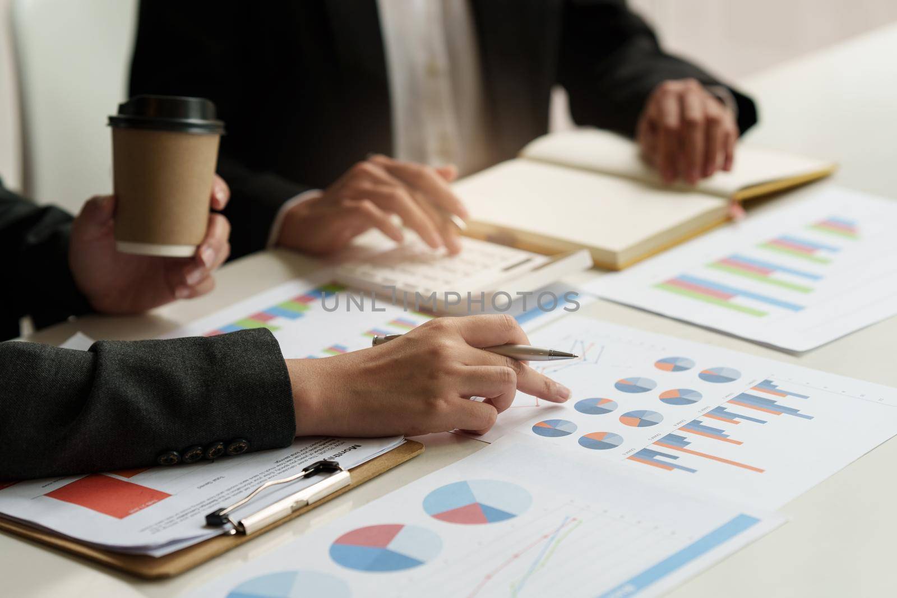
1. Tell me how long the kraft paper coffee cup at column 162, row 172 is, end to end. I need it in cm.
close to 10.7 centimetres
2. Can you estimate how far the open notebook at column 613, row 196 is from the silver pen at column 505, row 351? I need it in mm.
349 millimetres or so.
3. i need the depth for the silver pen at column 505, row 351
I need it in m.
0.871 metres from the camera.
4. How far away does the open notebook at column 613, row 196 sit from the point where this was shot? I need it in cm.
Around 118.3 centimetres.
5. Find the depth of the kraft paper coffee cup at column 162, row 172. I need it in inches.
Approximately 37.2 inches.
